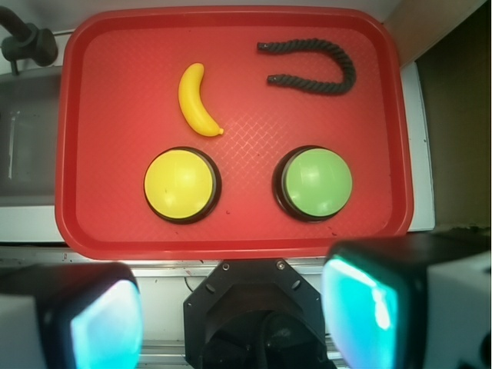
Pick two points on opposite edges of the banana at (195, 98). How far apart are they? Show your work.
Actual size ~ 7.9 cm
Edges: (186, 69), (207, 136)
Apparent size = sqrt((207 - 186)**2 + (136 - 69)**2) = 70 px
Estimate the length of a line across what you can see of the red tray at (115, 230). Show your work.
Actual size ~ 40.3 cm
Edges: (58, 133), (407, 133)
Apparent size = 407 - 58 = 349 px
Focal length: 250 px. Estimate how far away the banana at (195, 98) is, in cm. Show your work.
Depth = focal length * actual size / apparent size = 250 * 7.9 / 70 = 28.2 cm
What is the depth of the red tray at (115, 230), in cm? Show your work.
Depth = focal length * actual size / apparent size = 250 * 40.3 / 349 = 28.9 cm
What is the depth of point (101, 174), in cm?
28.8
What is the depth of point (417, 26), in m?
0.26
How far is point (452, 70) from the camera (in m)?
0.26
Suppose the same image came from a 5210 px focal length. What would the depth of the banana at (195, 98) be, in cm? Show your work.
Depth = focal length * actual size / apparent size = 5210 * 7.9 / 70 = 588.0 cm
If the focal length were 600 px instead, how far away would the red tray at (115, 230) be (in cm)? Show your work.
Depth = focal length * actual size / apparent size = 600 * 40.3 / 349 = 69.3 cm
